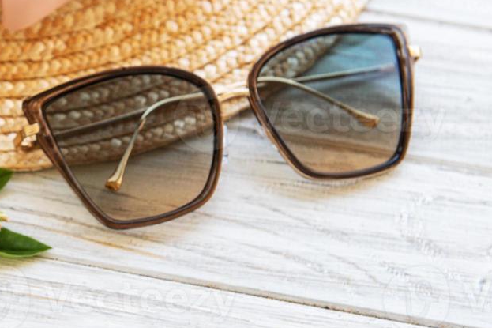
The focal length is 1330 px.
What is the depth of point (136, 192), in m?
0.46
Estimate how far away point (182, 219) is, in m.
0.46
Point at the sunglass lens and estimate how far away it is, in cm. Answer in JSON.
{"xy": [137, 143], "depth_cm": 46.8}
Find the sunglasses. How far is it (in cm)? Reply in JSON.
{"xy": [182, 120], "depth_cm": 46.8}
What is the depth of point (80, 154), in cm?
46.4
